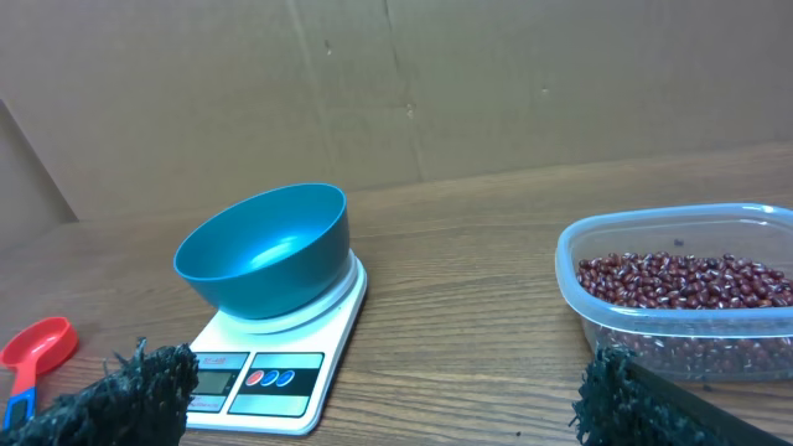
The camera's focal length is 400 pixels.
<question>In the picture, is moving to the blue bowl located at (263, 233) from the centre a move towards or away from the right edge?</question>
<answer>Away from</answer>
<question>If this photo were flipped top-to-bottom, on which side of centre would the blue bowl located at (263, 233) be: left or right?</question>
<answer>Left</answer>
